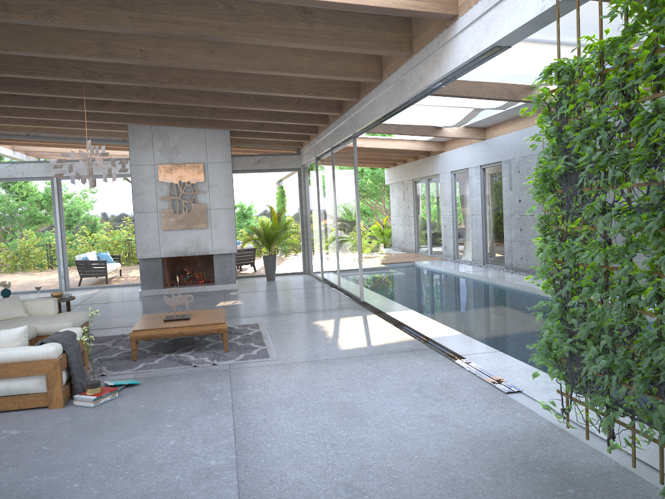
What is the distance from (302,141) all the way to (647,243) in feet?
38.0

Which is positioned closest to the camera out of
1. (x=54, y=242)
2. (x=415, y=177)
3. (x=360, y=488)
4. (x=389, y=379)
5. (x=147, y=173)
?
(x=360, y=488)

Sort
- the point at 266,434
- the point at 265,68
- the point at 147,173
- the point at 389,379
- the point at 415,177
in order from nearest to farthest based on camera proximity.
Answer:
the point at 266,434, the point at 389,379, the point at 265,68, the point at 147,173, the point at 415,177

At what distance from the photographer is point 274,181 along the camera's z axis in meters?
14.4

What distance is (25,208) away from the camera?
13.4 metres

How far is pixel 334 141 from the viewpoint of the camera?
10.3m

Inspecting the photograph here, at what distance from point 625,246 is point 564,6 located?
1.63 metres

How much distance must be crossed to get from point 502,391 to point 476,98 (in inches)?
243

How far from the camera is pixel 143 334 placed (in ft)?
20.6

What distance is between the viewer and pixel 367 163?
68.4 feet

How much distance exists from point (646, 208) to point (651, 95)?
0.55 metres

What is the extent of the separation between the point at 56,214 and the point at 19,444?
1051cm

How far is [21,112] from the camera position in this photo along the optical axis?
422 inches

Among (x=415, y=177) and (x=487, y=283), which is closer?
(x=487, y=283)

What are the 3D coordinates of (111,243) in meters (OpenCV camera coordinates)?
(-5.28, -0.13, 13.76)

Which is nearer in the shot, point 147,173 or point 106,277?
point 147,173

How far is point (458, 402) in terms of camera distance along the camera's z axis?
4.47 metres

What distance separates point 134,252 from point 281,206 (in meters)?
3.73

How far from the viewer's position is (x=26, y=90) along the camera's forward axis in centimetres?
857

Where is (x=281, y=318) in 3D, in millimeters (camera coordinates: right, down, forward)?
(-755, 1015, 8532)

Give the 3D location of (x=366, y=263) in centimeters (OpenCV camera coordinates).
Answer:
(97, 40, 1642)

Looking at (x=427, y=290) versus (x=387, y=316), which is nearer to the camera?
(x=387, y=316)

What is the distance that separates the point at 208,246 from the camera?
12.1 m
